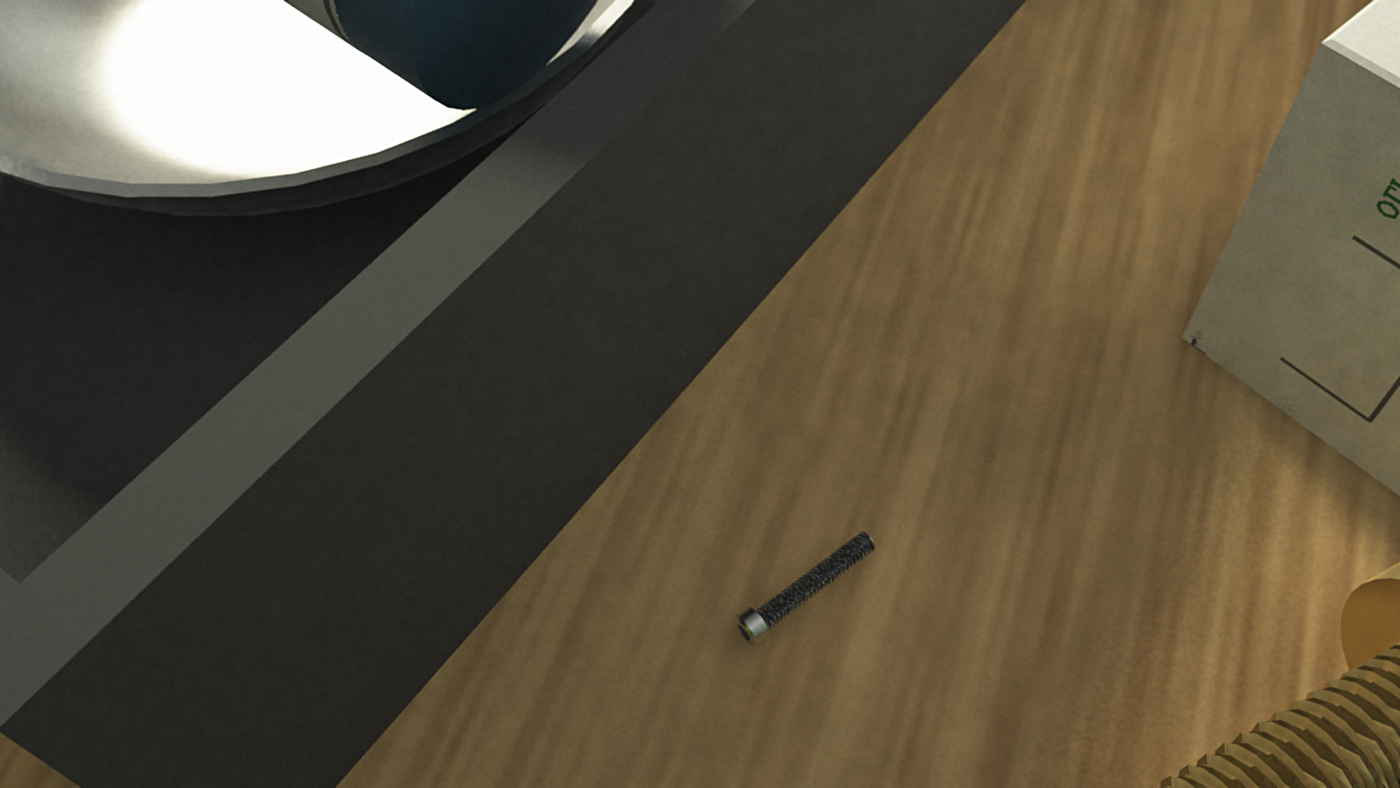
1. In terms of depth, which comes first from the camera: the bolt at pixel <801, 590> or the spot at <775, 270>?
The bolt at pixel <801, 590>
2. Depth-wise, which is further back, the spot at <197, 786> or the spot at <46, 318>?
The spot at <46, 318>
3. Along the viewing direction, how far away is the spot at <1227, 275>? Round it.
Approx. 0.23 m
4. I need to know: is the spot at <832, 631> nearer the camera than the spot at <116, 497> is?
No
